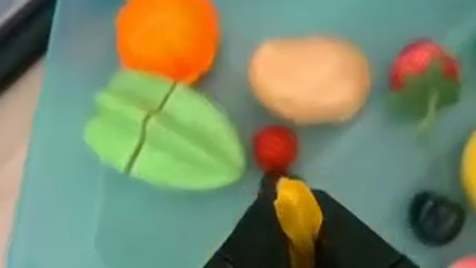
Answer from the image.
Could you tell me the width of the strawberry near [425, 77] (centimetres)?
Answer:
about 3.6 centimeters
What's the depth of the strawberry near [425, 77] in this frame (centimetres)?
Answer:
about 23.6 centimeters
